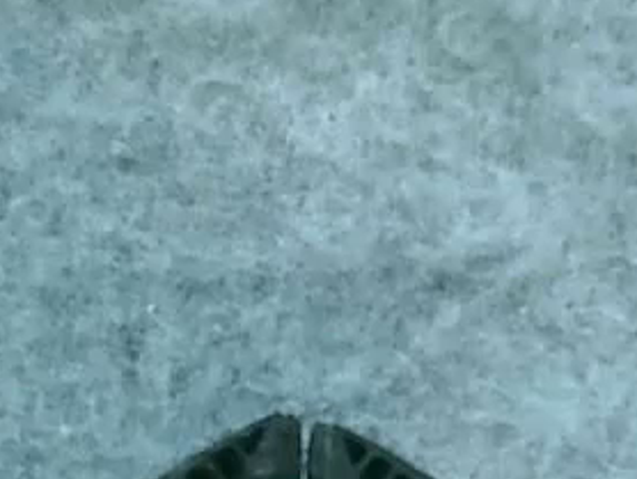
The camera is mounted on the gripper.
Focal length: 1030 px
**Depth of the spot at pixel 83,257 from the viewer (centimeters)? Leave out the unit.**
14.9

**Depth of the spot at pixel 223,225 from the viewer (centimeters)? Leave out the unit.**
14.6

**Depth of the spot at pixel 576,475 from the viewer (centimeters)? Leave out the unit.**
13.3

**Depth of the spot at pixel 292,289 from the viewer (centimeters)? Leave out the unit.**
14.3

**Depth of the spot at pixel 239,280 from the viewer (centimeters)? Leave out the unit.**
14.5

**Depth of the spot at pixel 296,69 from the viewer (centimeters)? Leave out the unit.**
14.8

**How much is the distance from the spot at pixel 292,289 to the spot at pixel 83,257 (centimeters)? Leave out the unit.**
3.0

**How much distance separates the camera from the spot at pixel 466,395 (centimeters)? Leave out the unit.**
13.7

